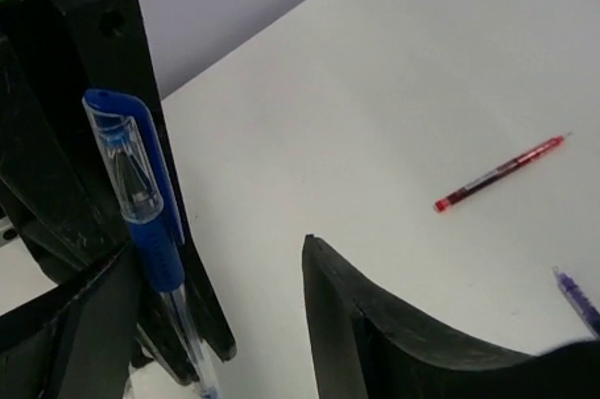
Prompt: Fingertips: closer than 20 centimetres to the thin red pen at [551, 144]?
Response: No.

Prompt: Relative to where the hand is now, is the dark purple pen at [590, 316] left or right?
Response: Right.

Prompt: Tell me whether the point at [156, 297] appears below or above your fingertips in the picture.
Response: Below.

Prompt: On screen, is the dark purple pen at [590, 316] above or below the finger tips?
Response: Below.

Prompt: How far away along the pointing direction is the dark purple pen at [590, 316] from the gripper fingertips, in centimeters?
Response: About 7.5 centimetres.

